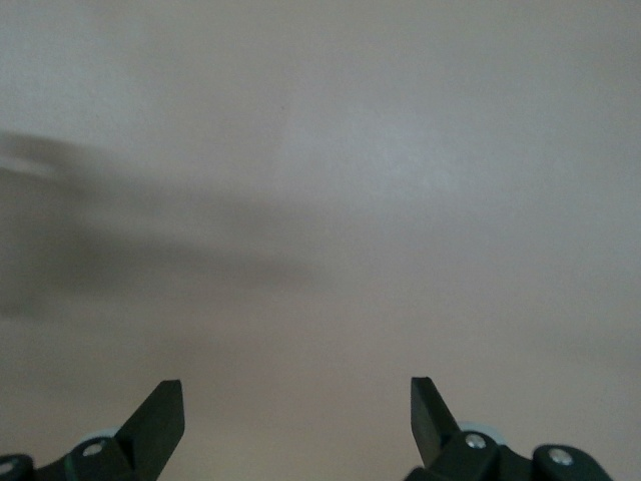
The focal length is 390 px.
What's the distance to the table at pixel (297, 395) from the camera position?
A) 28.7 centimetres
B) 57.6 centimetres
B
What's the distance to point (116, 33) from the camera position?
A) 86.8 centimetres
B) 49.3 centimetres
B
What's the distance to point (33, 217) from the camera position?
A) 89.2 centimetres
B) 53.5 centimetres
B
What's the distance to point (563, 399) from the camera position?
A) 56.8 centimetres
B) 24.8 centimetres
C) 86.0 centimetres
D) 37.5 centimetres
A
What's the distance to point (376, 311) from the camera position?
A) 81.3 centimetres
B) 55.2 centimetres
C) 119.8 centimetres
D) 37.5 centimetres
B
